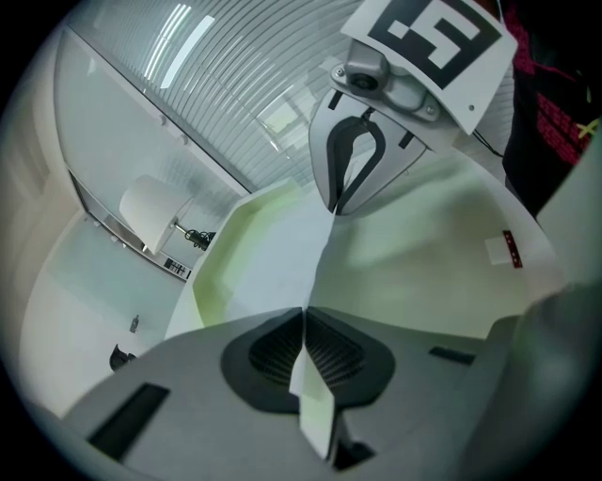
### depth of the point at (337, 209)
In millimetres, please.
145 millimetres

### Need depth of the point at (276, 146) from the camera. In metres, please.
0.33 metres

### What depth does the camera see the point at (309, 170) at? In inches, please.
15 inches

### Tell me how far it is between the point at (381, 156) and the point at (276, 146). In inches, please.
13 inches

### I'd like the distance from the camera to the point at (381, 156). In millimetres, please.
93 millimetres

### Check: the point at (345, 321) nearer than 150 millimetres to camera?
yes

